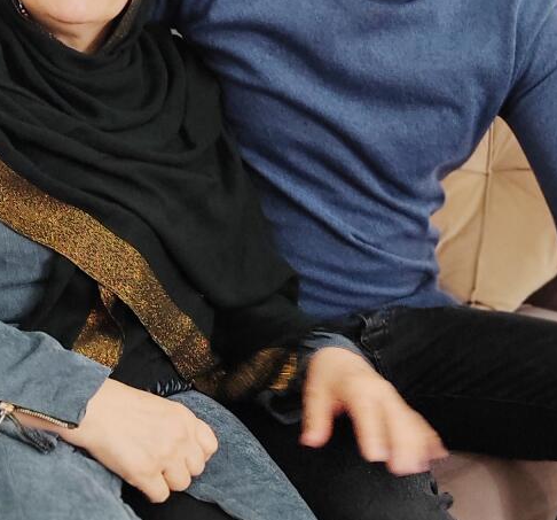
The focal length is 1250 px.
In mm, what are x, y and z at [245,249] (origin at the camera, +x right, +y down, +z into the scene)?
(-41, -12, 1539)

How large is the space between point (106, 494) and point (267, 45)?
2.40ft

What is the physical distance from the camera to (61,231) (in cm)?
135

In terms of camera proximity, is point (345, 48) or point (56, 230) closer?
point (56, 230)

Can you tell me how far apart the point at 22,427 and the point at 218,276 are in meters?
0.34

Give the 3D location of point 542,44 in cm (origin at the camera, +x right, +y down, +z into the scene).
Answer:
(35, -29, 169)

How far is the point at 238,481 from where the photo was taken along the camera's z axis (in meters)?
1.31

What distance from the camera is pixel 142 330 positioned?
1.43m

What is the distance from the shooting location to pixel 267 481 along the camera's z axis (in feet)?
4.39

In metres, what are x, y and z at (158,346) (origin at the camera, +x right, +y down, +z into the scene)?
(-0.14, 0.10, 1.44)

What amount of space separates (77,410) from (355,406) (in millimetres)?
310

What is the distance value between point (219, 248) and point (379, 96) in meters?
0.35

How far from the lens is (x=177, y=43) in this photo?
1.69 meters

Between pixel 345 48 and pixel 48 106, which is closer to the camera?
pixel 48 106

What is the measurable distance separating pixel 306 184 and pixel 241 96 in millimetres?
147

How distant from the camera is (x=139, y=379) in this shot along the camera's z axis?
142cm

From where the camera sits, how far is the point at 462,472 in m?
1.61

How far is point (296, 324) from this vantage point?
151 centimetres

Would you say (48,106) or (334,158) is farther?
(334,158)

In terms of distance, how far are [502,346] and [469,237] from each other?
0.45m

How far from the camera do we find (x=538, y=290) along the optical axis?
2.17 m
